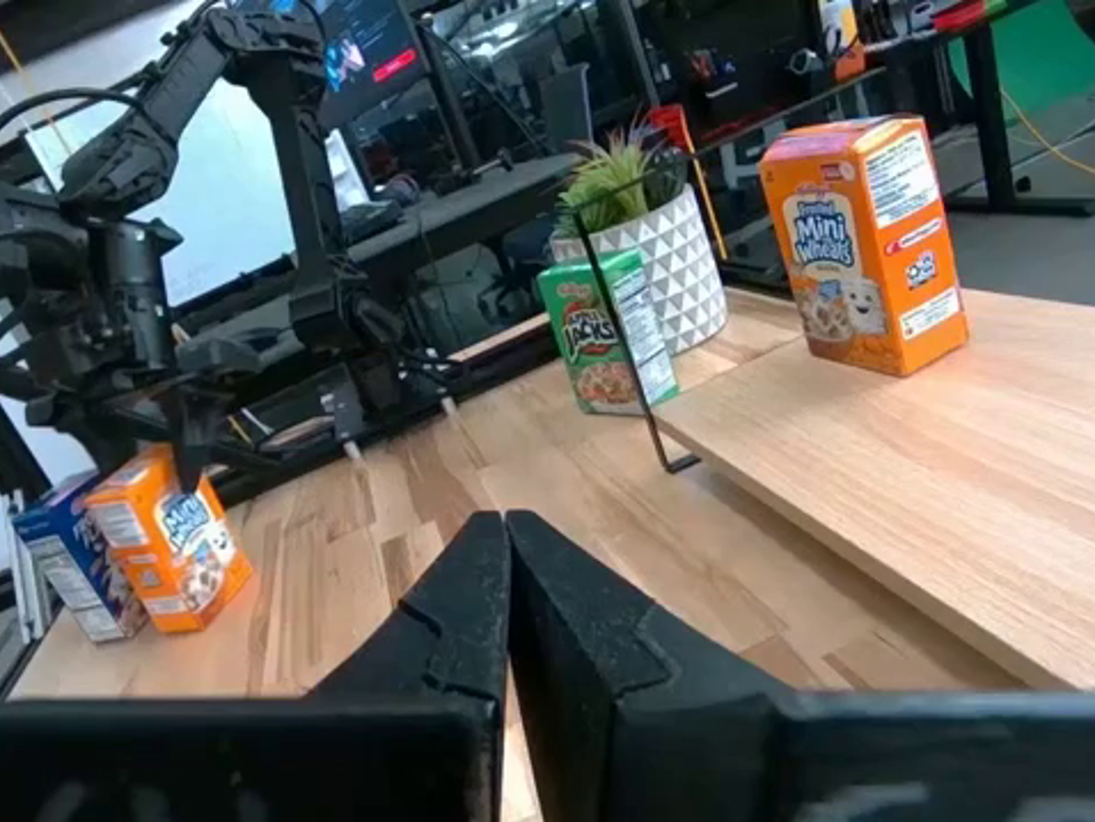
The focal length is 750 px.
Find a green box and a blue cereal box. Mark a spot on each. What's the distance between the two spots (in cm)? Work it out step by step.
Green box: at (592, 351), depth ~ 58.8 cm
Blue cereal box: at (62, 539), depth ~ 54.9 cm
Difference across the image ~ 42.5 cm
Depth difference = 58.8 - 54.9 = 3.9 cm
Straight-line distance = sqrt(difference across the image**2 + depth difference**2) = sqrt(42.5**2 + 3.9**2) = 42.7 cm
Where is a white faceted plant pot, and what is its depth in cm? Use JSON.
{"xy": [667, 232], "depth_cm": 62.0}
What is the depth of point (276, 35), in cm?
68.9
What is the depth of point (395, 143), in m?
2.359
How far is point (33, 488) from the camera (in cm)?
75.8
